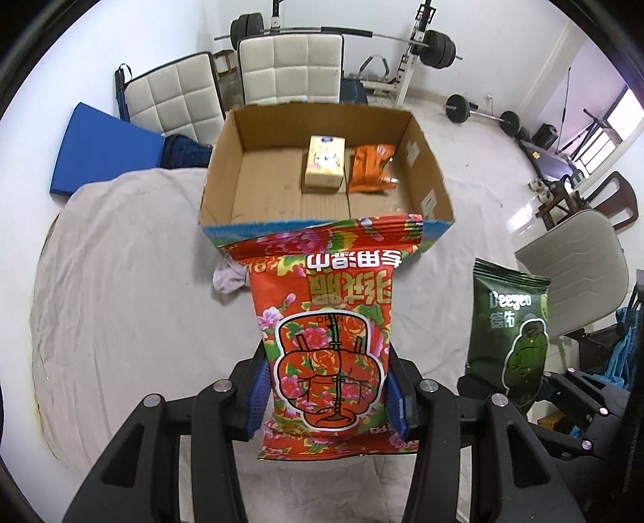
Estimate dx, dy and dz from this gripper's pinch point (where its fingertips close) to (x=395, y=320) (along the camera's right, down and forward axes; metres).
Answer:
(0.111, 0.028, 0.230)

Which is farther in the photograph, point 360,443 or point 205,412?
point 360,443

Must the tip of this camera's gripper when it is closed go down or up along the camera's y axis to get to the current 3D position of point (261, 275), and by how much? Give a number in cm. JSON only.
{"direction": "up", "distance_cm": 3.6}

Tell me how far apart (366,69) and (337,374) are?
7.216 feet

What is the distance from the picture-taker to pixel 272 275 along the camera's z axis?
0.09 meters

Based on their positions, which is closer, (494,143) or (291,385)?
(291,385)

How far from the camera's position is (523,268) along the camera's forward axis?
756mm

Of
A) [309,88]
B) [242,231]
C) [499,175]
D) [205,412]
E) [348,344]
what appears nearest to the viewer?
[205,412]

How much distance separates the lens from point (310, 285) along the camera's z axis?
89 mm

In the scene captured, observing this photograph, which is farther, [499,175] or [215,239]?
[499,175]

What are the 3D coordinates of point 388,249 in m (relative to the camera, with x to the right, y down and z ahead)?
(0.024, -0.011, 0.088)

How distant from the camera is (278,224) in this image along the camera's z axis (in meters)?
0.28

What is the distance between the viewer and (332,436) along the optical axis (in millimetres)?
98

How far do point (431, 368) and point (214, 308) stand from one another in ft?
1.12

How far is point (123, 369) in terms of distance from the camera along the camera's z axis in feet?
1.06

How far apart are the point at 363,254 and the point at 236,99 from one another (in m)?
2.04

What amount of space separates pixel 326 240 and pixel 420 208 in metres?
0.36

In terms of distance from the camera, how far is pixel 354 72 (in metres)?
1.46

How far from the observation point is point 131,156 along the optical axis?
22.26 inches

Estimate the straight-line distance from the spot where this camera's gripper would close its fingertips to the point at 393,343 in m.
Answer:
0.25

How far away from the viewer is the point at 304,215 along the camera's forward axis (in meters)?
0.40

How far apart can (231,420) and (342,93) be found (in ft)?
6.01

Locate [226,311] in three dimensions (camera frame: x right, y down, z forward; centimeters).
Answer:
(-14.3, 4.9, 34.6)

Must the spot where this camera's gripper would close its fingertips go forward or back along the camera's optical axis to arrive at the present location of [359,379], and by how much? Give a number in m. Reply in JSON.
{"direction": "back", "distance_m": 0.038}

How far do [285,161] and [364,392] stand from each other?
44.3 centimetres

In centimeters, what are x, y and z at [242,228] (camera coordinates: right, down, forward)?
(-9.8, -6.1, 28.7)

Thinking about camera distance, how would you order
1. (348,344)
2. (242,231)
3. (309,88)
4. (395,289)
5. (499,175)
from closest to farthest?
(348,344) < (242,231) < (395,289) < (309,88) < (499,175)
